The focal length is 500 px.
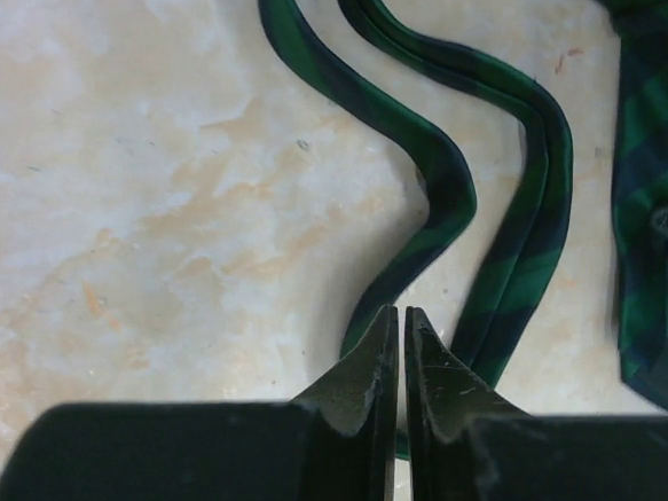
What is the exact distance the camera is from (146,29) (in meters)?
0.201

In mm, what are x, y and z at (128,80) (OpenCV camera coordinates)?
(-77, -65, 202)

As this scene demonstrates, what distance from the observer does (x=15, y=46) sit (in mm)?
192

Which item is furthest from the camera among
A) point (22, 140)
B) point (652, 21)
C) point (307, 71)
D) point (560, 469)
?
point (652, 21)

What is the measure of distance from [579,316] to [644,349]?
50mm

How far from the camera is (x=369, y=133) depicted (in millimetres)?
227

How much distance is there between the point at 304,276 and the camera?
22.7 centimetres

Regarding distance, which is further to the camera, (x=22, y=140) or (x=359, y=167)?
(x=359, y=167)

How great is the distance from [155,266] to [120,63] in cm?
7.9

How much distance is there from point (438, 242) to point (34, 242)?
0.160m

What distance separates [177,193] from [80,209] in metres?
0.035

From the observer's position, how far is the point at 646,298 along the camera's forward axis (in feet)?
0.888

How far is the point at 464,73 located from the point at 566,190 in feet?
0.253

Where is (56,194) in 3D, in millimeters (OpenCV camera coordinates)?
(-103, -21, 200)

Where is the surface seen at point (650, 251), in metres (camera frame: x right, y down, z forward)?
(0.184, 0.001, 0.265)

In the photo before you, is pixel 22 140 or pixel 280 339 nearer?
pixel 22 140

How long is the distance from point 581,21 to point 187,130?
20.8 cm

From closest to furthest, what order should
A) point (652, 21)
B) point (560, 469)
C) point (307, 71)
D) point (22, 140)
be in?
point (560, 469), point (22, 140), point (307, 71), point (652, 21)

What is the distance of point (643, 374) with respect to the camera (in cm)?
27.9

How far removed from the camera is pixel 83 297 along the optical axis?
0.206m

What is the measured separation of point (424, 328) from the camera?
12.4 centimetres

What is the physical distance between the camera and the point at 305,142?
0.221 meters

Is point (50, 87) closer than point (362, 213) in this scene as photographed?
Yes
